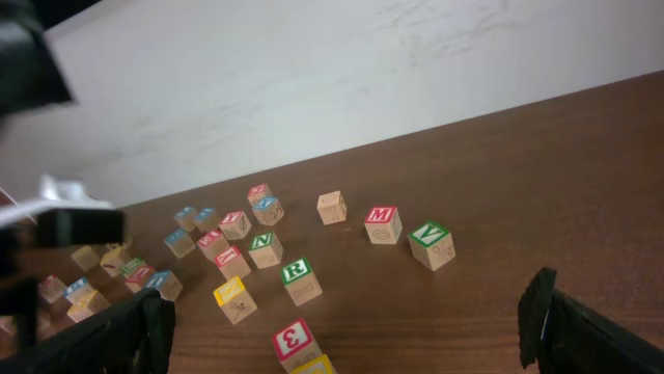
1. Printed on a clear overhead transparency and flipped over, which side of the block at (x=432, y=245) would the cube at (x=298, y=276) show up on, left or right?
right
2. If a box is put right beside the cube at (x=298, y=276) on its right-hand side in the picture, is it horizontally closer to the block at (x=432, y=245) than the cube at (x=298, y=276) is?
yes
